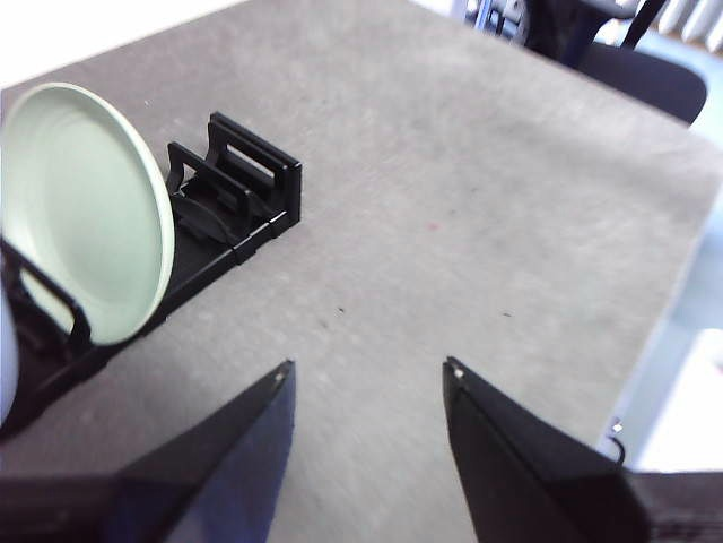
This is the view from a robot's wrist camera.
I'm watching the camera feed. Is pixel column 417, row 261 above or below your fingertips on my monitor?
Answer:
Above
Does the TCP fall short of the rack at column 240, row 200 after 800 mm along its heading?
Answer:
No
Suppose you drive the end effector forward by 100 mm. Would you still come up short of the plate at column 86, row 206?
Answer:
Yes
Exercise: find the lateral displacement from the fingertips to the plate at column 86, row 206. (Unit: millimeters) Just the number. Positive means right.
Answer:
-226
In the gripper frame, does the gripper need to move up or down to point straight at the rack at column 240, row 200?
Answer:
down
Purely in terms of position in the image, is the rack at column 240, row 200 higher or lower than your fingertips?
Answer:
Higher
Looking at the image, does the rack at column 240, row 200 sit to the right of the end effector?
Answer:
No
